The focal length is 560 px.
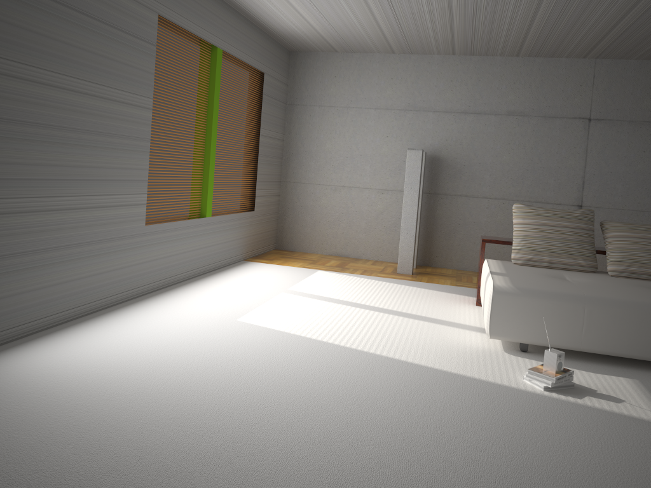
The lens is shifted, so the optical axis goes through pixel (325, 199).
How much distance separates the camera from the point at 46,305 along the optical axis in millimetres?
4018

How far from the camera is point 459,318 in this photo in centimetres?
533

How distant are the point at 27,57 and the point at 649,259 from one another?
17.6 ft

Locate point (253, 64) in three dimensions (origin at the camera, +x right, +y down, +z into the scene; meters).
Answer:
(-0.95, -1.77, 7.40)

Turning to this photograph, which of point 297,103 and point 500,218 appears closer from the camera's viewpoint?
point 500,218

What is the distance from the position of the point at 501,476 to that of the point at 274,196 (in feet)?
21.5

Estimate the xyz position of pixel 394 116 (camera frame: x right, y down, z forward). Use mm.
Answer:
(1041, -1245, 8479)

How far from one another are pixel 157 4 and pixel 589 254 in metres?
4.67

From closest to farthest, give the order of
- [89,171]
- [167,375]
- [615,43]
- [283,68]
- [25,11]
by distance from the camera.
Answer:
1. [167,375]
2. [25,11]
3. [89,171]
4. [615,43]
5. [283,68]

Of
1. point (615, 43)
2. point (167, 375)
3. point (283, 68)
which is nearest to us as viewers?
point (167, 375)

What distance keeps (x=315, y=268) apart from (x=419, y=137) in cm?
257

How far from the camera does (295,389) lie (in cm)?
329

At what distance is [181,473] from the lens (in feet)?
7.61

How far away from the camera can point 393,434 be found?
2820 mm

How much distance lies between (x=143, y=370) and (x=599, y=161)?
6.79 m

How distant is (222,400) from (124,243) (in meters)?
2.30

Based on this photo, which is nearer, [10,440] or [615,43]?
[10,440]

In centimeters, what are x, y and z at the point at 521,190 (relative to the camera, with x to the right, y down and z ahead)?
(282, -13, 808)

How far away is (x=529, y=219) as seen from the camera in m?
5.68

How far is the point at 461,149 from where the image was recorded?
826 cm

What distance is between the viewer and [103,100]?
445cm

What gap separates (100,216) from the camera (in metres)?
4.53

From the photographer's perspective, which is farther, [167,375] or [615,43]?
[615,43]
